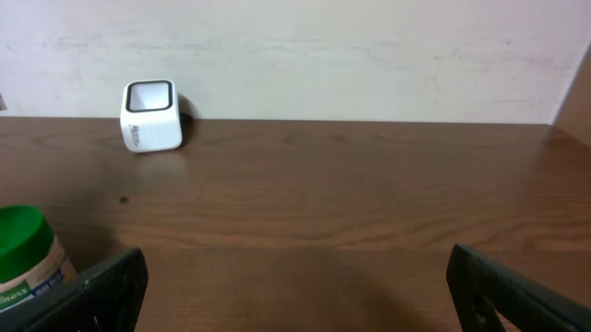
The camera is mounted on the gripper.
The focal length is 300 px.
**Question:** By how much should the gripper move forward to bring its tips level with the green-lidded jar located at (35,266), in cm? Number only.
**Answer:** 8.8

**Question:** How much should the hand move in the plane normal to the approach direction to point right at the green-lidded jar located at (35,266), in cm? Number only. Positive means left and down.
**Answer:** (18.3, 8.2)

